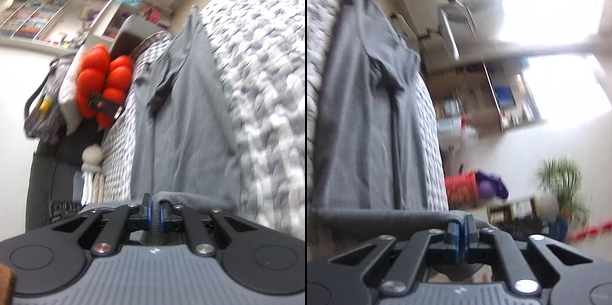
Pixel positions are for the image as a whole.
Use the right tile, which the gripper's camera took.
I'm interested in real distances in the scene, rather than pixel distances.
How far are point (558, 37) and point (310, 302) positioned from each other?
298.0cm

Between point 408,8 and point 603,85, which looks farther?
point 603,85

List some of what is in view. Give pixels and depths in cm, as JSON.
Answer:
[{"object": "grey garment", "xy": [366, 136], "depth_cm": 23.3}, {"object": "potted plant", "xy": [563, 185], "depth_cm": 170.2}]

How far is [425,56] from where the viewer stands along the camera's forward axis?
2.445 m

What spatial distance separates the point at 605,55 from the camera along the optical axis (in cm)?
247.6

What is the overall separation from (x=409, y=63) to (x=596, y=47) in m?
2.985

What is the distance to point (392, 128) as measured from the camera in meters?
0.307

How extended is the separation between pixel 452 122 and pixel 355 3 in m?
1.892

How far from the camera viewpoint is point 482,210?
70.25 inches

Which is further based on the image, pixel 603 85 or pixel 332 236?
pixel 603 85

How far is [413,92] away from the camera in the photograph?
41.6cm

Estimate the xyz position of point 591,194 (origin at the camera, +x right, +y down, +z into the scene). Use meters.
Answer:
(1.254, 0.376, 1.870)

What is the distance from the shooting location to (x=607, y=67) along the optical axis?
2401 mm

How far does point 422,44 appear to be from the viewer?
235.7 centimetres

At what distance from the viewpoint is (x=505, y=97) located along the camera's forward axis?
262.7cm

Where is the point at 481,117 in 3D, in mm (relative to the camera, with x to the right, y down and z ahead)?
(219, -354, 2251)

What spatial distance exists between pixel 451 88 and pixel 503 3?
1.166m
